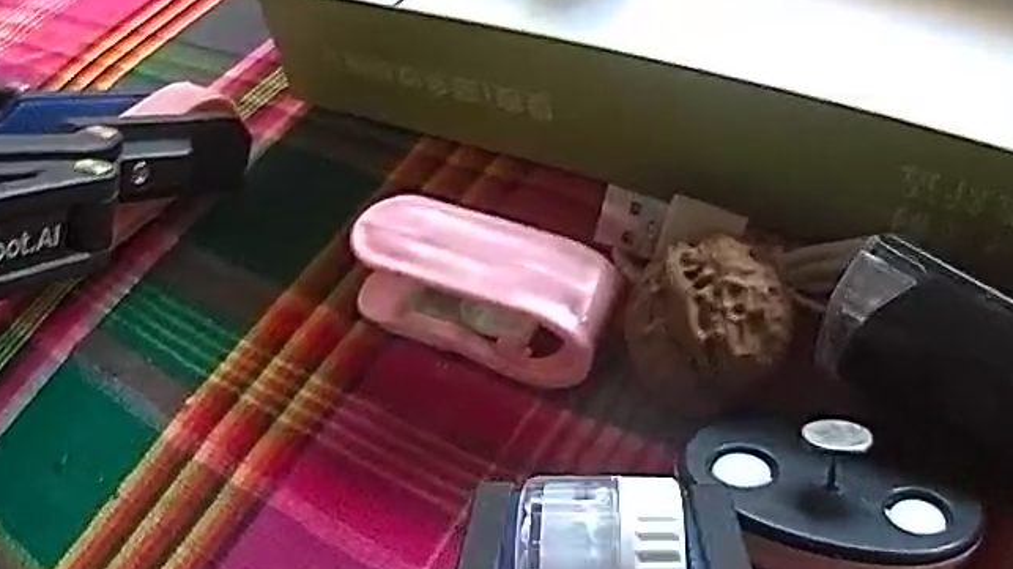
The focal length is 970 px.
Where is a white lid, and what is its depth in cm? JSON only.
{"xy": [601, 547], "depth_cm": 10.0}
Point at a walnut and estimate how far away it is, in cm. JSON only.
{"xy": [706, 319], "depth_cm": 15.2}
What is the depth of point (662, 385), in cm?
15.7
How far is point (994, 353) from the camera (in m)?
0.138
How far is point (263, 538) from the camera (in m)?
0.154
